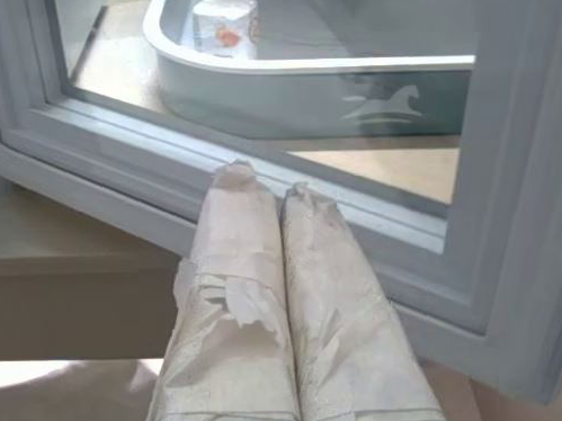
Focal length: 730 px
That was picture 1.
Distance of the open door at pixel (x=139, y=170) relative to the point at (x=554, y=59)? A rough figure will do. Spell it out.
nine inches
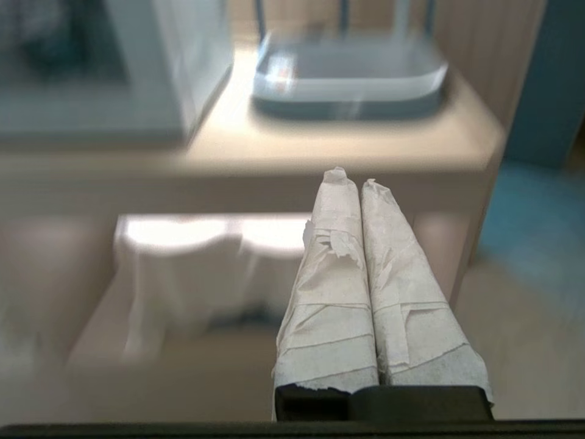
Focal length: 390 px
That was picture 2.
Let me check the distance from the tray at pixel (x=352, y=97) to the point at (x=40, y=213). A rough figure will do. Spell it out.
twenty inches
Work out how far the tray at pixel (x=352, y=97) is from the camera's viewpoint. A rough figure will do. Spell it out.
twenty-four inches
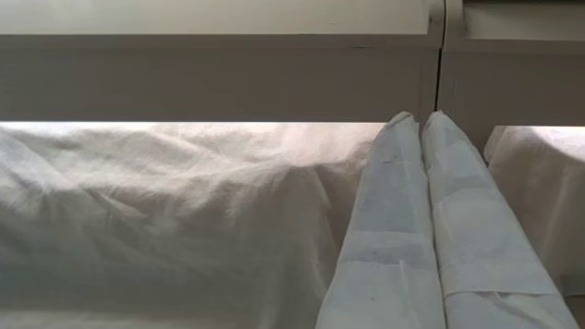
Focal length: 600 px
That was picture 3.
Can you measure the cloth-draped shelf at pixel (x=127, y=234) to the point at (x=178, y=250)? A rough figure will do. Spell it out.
three inches
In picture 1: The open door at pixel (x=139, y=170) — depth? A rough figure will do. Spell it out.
sixteen inches
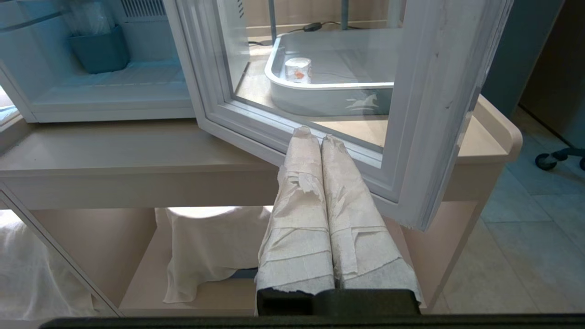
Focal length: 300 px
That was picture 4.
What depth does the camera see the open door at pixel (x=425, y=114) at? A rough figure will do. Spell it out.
ten inches
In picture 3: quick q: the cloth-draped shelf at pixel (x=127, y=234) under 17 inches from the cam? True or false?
false
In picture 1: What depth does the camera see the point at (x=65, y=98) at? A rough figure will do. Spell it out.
nineteen inches
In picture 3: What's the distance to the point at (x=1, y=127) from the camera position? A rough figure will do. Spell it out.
thirty-eight inches
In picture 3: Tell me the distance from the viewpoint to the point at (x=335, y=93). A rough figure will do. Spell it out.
twenty-three inches
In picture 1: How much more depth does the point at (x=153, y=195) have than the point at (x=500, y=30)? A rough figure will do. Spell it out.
five inches
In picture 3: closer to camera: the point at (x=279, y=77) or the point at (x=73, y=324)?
the point at (x=279, y=77)
